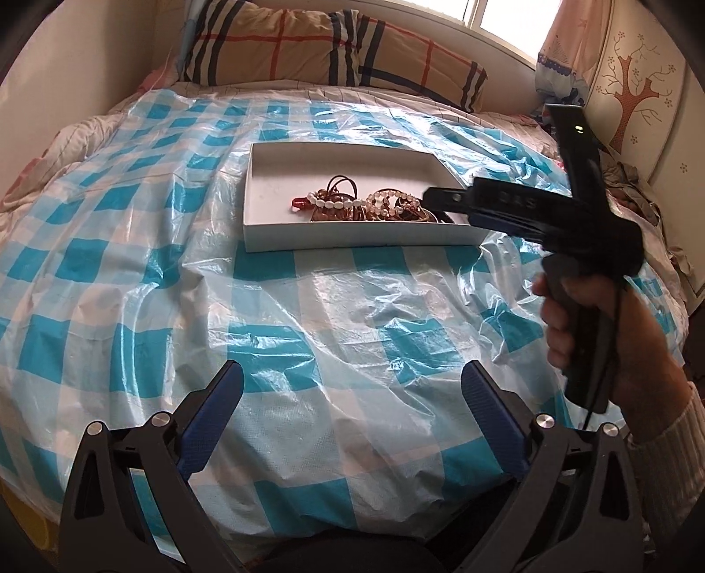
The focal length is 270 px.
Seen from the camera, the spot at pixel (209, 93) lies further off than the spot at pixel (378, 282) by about 37.8 centimetres.
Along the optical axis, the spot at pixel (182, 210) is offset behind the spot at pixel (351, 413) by 12.2 centimetres.
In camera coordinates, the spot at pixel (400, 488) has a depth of 11.8 centimetres.
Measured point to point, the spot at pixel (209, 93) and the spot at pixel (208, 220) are 74.5 centimetres apart.
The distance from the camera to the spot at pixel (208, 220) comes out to 24.7 centimetres.
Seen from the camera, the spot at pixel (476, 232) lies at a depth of 30.5 centimetres.
